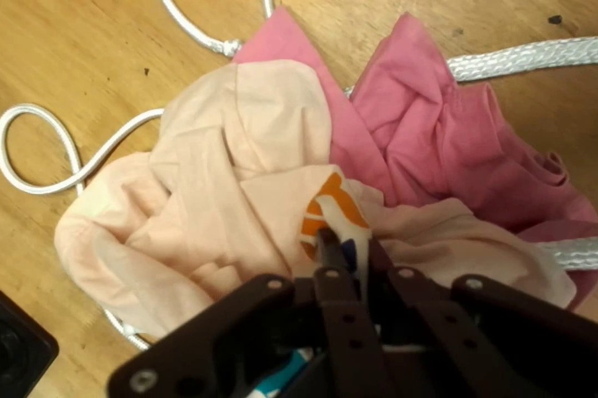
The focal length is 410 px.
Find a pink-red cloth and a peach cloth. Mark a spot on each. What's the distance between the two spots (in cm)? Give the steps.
Pink-red cloth: pixel (427, 142), depth: about 21.7 cm
Peach cloth: pixel (180, 224), depth: about 21.5 cm
Gap across the image: about 13.8 cm
Depth gap = 21.7 - 21.5 = 0.2 cm
Straight-line distance = sqrt(gap across the image^2 + depth gap^2) = sqrt(13.8^2 + 0.2^2) = 13.8 cm
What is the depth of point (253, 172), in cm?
21.0
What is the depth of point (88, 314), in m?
0.31
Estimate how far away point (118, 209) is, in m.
0.24
